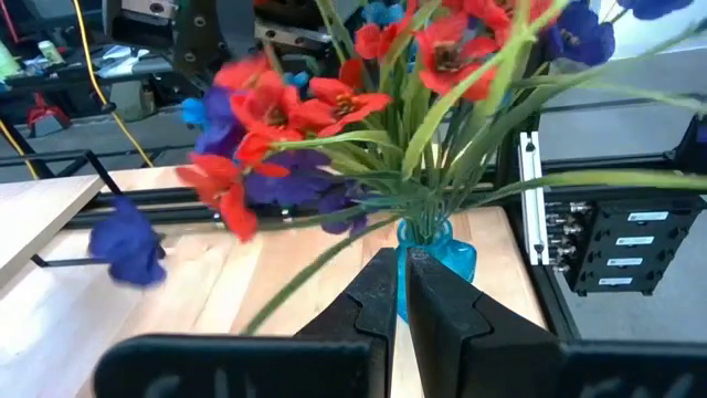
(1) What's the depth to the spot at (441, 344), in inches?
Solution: 2.7 in
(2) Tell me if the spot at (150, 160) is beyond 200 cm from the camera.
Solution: yes
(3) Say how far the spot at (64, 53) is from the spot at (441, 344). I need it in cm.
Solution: 262.8 cm
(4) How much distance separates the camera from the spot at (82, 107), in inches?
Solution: 134.4 in
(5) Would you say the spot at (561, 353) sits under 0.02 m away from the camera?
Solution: no
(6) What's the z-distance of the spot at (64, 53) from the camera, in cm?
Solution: 195.0 cm
